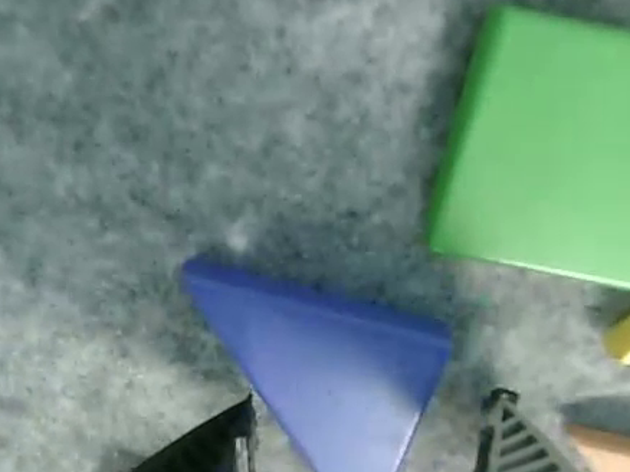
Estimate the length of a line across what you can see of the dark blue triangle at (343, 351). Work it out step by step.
Real size ≈ 3.0 cm
Edges: (267, 406), (402, 311)
Size in the image = sqrt((402 - 267)^2 + (406 - 311)^2) = 165 px
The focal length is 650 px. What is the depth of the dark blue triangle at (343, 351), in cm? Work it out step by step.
Distance from the camera = focal length * real size / size in the image = 650 * 3.0 / 165 = 11.8 cm
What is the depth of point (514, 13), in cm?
8.8
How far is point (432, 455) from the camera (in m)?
0.132
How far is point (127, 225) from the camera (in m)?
0.114
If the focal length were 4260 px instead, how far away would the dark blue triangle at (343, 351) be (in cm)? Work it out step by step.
Distance from the camera = focal length * real size / size in the image = 4260 * 3.0 / 165 = 77.5 cm
